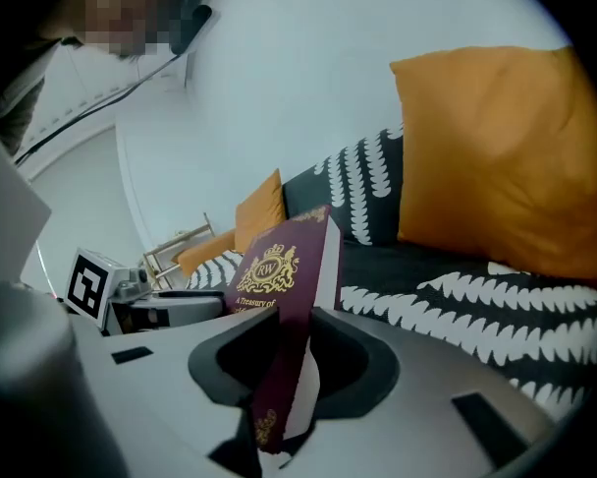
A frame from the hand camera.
Locate a book and estimate the distance from the camera (cm). Answer in JSON.
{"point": [282, 270], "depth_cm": 13.6}
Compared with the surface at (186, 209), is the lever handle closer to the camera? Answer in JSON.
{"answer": null}
